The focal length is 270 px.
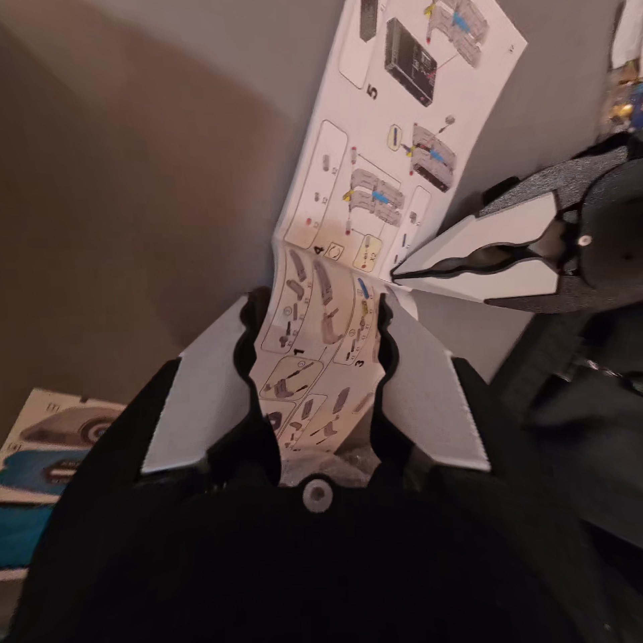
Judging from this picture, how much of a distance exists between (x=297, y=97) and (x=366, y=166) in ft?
0.184

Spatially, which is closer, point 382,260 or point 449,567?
point 449,567

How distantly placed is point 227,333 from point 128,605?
0.073m

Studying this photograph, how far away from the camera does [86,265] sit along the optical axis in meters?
0.132

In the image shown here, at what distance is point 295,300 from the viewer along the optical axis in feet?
0.503

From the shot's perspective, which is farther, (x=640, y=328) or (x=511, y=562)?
(x=640, y=328)

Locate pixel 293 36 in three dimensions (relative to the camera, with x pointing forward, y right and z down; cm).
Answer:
(13.7, -1.4, -14.5)

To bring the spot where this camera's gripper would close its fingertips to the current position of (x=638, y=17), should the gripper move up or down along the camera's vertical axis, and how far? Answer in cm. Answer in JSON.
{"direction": "up", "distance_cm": 24.0}

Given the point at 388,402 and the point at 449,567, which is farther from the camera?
the point at 388,402

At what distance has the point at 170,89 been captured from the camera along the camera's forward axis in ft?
0.405

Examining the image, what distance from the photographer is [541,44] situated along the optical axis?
20.3 centimetres

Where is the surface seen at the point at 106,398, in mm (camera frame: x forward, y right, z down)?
(156, -124, 44)

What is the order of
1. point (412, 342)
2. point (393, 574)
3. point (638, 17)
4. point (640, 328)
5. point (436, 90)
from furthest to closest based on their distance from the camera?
1. point (640, 328)
2. point (638, 17)
3. point (436, 90)
4. point (412, 342)
5. point (393, 574)

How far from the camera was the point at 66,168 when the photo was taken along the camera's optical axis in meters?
0.117

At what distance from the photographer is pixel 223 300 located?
0.546ft

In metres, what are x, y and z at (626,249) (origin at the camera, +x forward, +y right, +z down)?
(0.152, 0.172, -0.041)

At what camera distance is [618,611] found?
296 millimetres

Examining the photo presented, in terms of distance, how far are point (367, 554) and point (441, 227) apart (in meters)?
0.232

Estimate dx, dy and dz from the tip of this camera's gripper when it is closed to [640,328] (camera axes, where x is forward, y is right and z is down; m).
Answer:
(0.211, 0.431, 0.024)

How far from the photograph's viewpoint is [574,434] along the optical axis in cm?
38.1

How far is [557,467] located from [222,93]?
55.4 centimetres

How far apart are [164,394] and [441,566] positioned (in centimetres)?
7.5

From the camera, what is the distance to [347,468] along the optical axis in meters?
0.236

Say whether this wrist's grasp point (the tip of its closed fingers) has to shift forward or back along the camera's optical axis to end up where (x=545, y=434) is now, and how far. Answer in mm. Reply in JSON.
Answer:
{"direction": "forward", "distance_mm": 248}

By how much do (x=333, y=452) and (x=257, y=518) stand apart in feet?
0.740

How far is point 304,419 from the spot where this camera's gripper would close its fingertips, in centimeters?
10.8

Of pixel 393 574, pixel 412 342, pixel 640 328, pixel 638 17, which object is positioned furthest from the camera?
pixel 640 328
